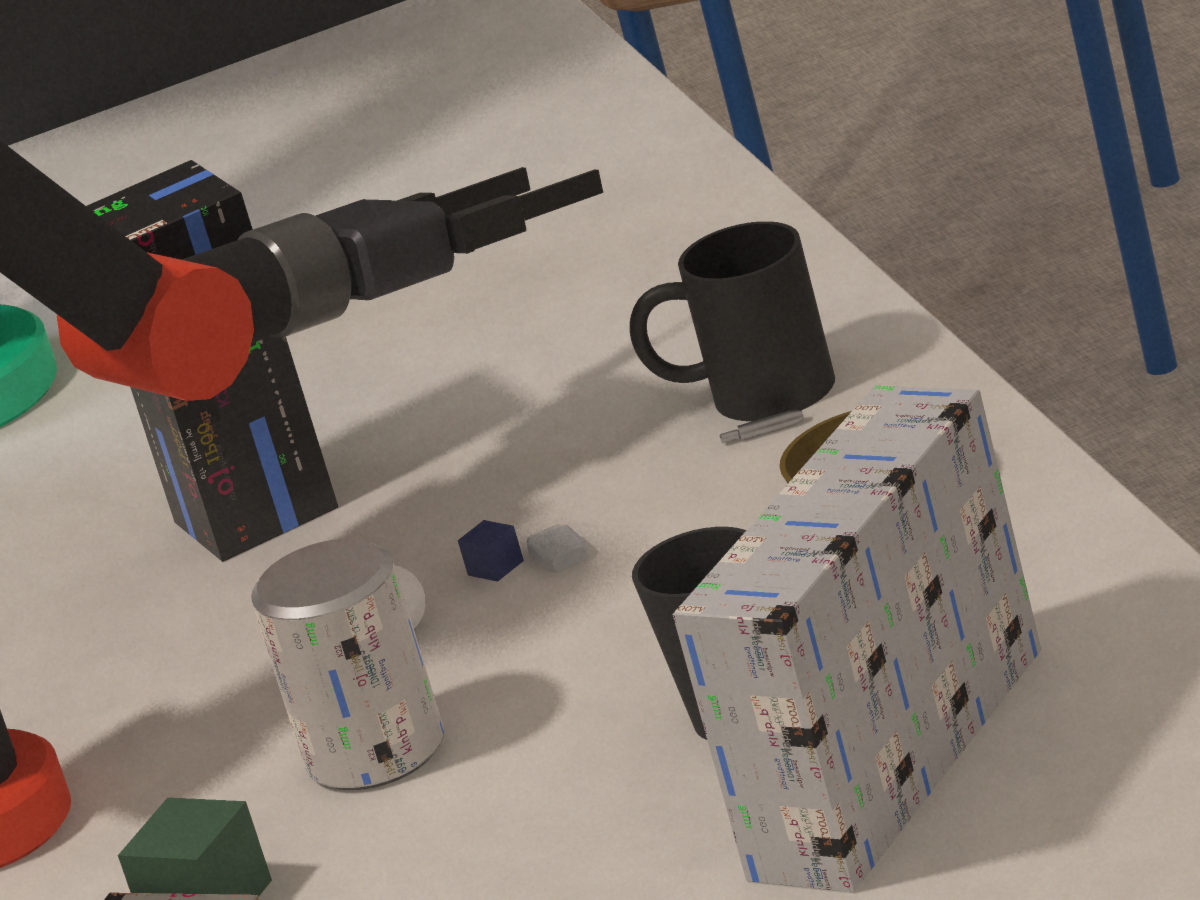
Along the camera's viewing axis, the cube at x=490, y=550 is 2.6m out.
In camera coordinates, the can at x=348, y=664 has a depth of 2.4m.
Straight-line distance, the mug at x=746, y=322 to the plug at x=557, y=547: 0.2m.
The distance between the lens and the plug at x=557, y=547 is 2.6m.
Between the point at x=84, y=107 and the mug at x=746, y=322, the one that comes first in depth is the mug at x=746, y=322.
